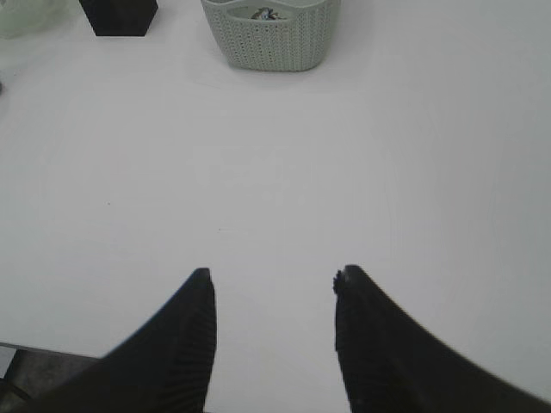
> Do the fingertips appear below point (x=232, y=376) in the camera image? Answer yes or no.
no
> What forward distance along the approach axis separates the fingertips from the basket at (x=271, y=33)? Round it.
around 39 centimetres
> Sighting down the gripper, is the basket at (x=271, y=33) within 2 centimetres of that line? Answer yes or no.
no
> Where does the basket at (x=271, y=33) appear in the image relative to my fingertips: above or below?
above
